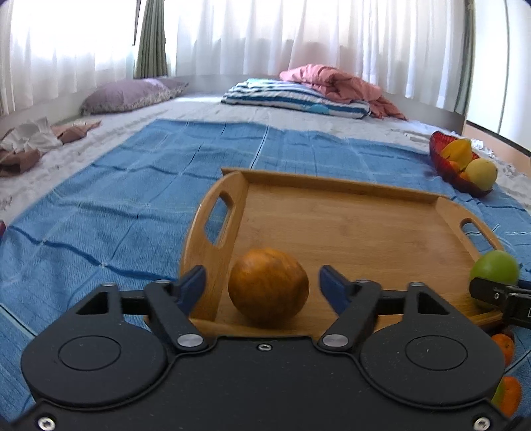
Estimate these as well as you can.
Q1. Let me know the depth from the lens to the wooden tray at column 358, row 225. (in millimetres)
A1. approximately 278 millimetres

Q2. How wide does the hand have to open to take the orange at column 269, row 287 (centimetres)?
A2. approximately 5 centimetres

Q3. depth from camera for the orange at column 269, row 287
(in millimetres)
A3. approximately 140 millimetres

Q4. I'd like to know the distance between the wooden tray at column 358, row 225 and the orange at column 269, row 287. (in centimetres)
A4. approximately 18 centimetres

